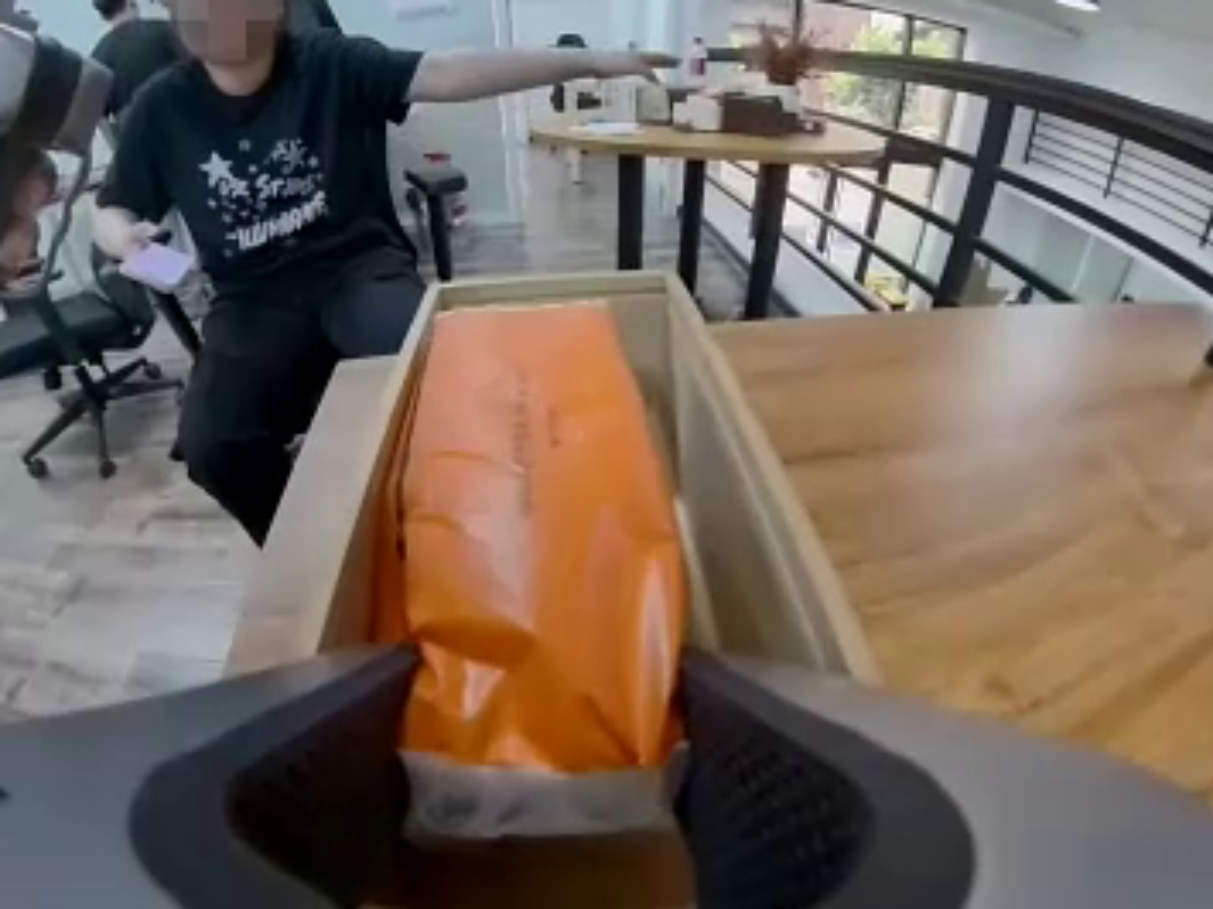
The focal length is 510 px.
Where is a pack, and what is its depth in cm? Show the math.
Location: (527, 514)
Endpoints: (401, 575), (684, 564)
Apparent size = sqrt((684 - 401)**2 + (575 - 564)**2) = 283 px
True size ~ 5.8 cm
Distance from the camera = focal length * true size / apparent size = 510 * 5.8 / 283 = 10.5 cm
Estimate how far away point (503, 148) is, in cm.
290.7
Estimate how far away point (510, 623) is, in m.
0.095
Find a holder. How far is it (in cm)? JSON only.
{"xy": [756, 480], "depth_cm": 13.7}
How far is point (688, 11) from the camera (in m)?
2.381
